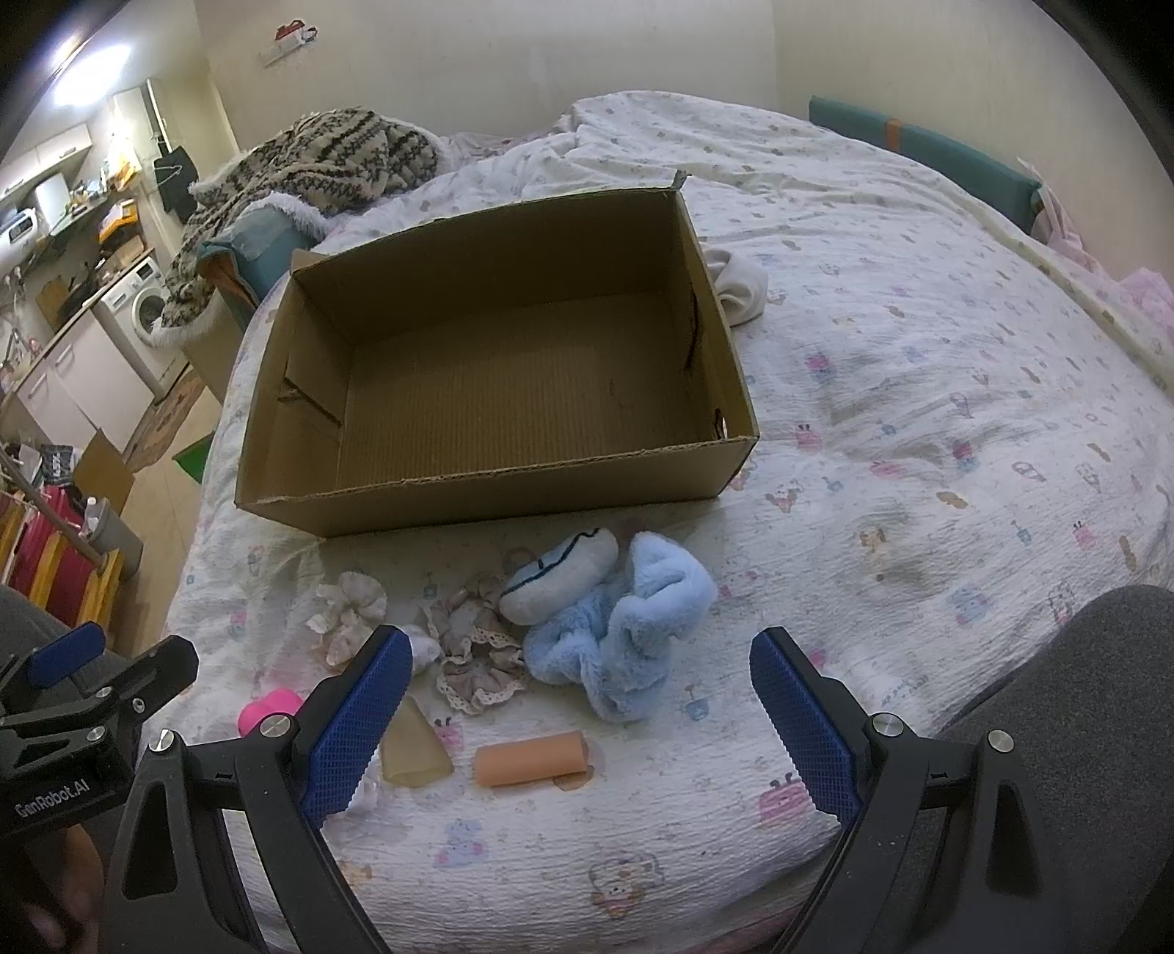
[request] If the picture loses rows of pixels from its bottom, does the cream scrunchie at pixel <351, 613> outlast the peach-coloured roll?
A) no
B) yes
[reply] B
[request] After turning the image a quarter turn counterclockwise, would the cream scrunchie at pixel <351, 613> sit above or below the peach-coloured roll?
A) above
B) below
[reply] B
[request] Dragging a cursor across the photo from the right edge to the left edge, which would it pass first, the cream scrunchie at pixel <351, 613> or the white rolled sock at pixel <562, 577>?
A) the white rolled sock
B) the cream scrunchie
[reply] A
